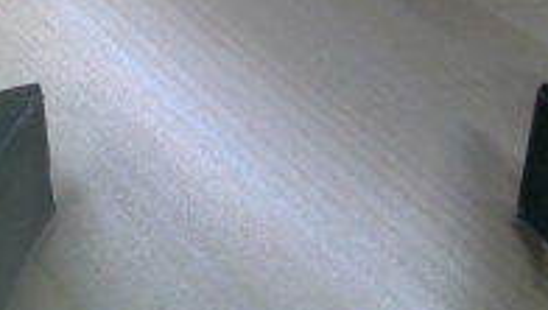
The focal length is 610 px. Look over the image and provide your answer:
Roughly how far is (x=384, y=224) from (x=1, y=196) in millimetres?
60

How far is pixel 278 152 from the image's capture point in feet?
0.354

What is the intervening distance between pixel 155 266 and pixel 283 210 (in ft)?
0.075

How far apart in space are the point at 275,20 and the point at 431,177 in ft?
0.136

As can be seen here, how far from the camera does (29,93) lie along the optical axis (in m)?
0.082

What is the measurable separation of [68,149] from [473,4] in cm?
8.3

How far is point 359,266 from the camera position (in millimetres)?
101

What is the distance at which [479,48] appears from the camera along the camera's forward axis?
11.8 centimetres

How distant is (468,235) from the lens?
0.104 m

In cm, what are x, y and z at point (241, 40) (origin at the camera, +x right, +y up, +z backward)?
(-0.6, 2.2, -11.6)

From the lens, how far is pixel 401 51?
116 millimetres

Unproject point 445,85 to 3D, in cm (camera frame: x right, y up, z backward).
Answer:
(3.2, 1.3, -11.4)

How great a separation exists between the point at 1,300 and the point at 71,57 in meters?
0.053

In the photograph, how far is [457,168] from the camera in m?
0.108

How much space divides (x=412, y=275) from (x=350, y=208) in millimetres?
14

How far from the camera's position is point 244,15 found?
118 millimetres

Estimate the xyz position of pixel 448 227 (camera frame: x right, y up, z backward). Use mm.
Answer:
(29, -12, -104)

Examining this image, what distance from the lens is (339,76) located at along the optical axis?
11.4 cm
